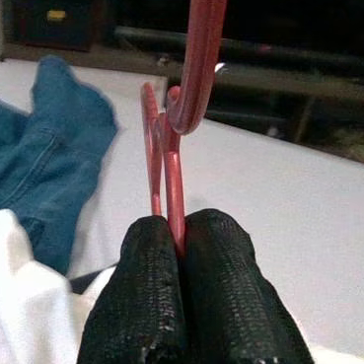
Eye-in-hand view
**How far away from the viewer does pixel (64, 122) sit? Round it. Tell me briefly.**
The distance between the lens and pixel (64, 122) is 39 cm.

**For this image, determine the depth of pixel (5, 184). Round it. Tell me briefly.**
Pixel (5, 184) sits 33 cm from the camera.

**Do you think pixel (208, 253) or pixel (5, 247) is closer to the camera? Tell me briefly.**
Between pixel (208, 253) and pixel (5, 247), the one more in the foreground is pixel (208, 253).

**Depth reading at pixel (67, 325)? Round it. Tell me briefly.**
The z-distance from the camera to pixel (67, 325) is 17 cm.

**What's the 3D distance pixel (5, 247) to pixel (5, 184)? Round it. Tell me briefly.**
The 3D distance between pixel (5, 247) and pixel (5, 184) comes to 15 cm.

**When you look at this picture and think about how far things are from the camera, which would you say is nearer, pixel (170, 236) or pixel (118, 188)? Tell me briefly.**
Checking pixel (170, 236) against pixel (118, 188), the one with less depth is pixel (170, 236).

